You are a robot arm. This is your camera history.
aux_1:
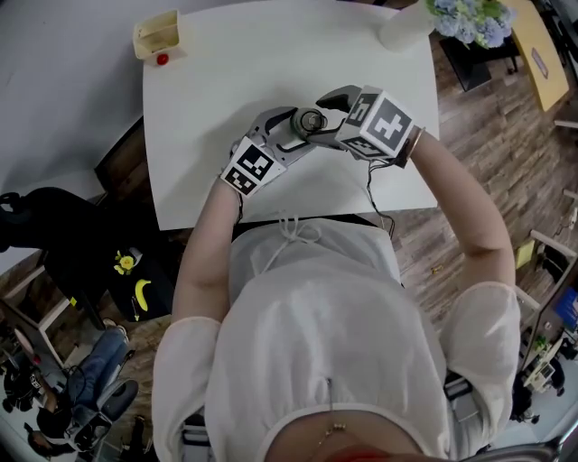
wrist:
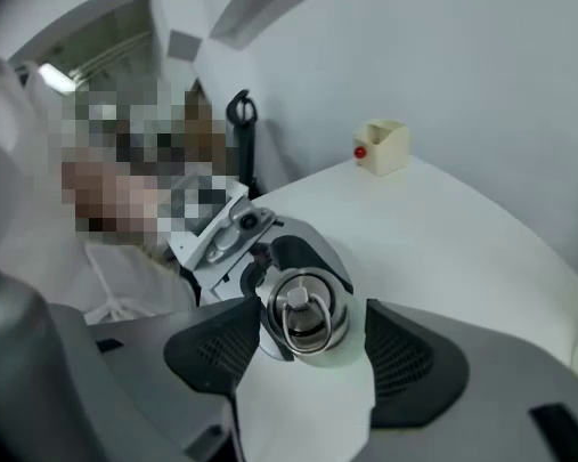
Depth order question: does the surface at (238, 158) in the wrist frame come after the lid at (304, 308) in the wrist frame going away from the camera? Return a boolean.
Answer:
True
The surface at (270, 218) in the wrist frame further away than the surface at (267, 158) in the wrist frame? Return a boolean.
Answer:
False
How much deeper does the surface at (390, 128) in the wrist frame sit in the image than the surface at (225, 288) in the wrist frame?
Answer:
Approx. 17.8 centimeters
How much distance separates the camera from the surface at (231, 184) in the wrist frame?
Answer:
Approx. 17.5 centimeters
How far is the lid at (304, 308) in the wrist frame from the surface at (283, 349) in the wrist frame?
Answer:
Approx. 6.8 centimeters
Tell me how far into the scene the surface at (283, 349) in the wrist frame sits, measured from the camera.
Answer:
Approx. 13.0 centimeters
